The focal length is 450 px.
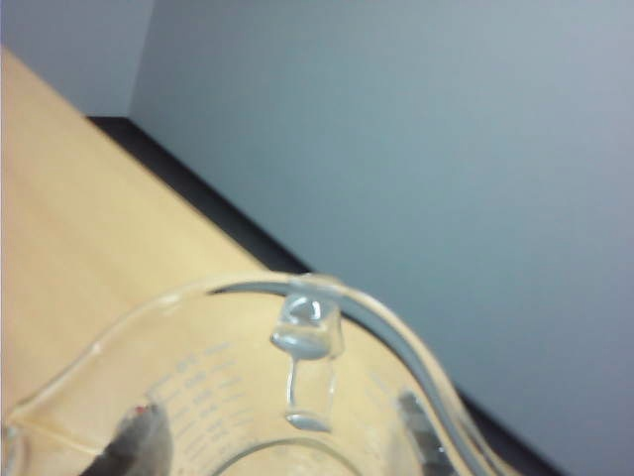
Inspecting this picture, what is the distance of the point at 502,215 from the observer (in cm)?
136.1

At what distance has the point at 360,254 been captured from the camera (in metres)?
1.669

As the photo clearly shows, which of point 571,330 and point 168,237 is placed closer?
point 168,237

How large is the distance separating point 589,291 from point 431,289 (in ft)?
1.528

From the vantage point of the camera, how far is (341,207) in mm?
1662

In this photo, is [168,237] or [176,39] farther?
[176,39]

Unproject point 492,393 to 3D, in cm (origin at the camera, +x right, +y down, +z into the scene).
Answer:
(57.8, 53.2, 153.8)

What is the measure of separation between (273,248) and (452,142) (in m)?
0.861

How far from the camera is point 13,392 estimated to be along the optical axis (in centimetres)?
34.6

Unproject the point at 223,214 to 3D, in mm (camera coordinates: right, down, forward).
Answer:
(-444, -98, 2013)

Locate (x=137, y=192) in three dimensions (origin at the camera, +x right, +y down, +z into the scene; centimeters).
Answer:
(-26.3, -6.2, 64.1)

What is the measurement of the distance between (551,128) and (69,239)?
1.208 meters

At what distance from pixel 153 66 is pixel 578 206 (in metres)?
1.850

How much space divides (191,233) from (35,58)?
1660mm

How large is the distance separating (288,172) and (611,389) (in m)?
1.290

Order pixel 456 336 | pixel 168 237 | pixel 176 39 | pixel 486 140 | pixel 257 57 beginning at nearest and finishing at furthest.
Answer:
pixel 168 237, pixel 486 140, pixel 456 336, pixel 257 57, pixel 176 39

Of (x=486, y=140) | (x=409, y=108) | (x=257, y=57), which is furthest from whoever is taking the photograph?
(x=257, y=57)

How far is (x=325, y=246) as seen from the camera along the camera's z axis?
1749mm

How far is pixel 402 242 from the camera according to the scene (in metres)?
1.561

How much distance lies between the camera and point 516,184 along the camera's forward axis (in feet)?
4.333

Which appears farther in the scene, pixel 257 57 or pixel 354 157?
pixel 257 57

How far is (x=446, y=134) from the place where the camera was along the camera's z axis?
1391 mm

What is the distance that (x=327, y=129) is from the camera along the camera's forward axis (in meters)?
1.619
